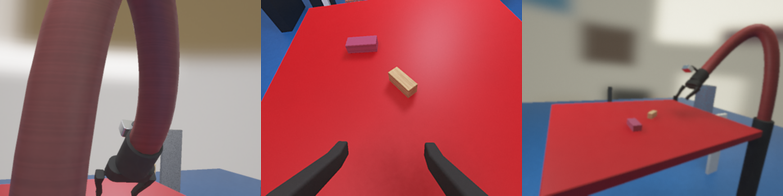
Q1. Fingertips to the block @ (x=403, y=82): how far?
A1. 15 centimetres

